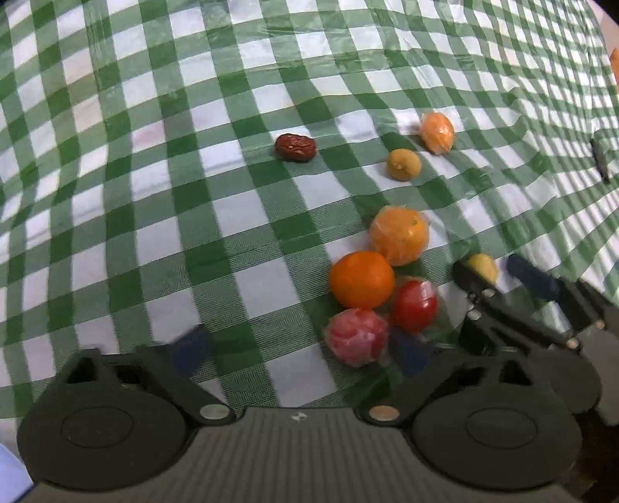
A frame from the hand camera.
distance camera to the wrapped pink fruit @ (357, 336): 13.8 cm.
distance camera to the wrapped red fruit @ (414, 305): 14.7 cm.
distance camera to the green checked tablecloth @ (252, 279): 17.0 cm.
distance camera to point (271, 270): 17.3 cm.
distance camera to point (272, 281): 17.0 cm.
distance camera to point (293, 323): 15.9 cm.
